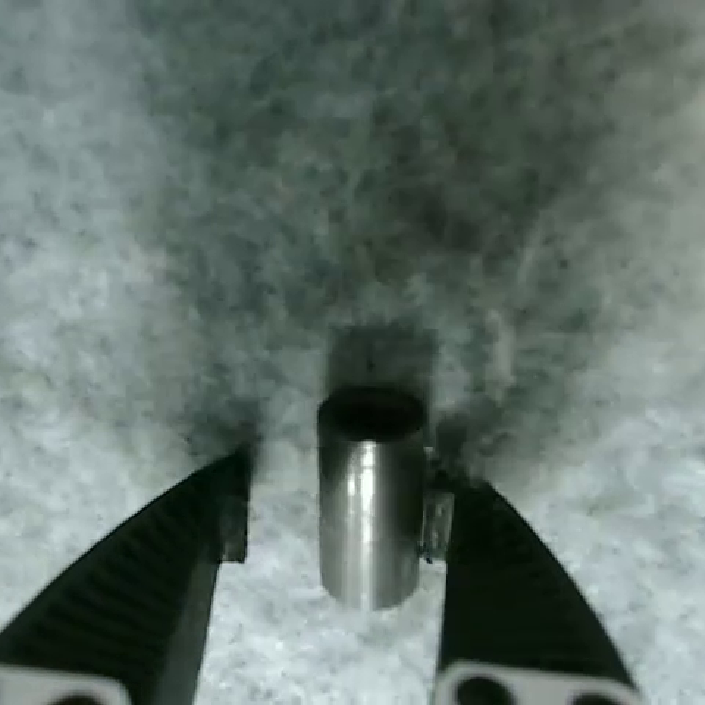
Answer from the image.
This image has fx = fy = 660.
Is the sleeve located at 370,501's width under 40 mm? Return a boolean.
true
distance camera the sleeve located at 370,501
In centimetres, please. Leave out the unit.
10.6
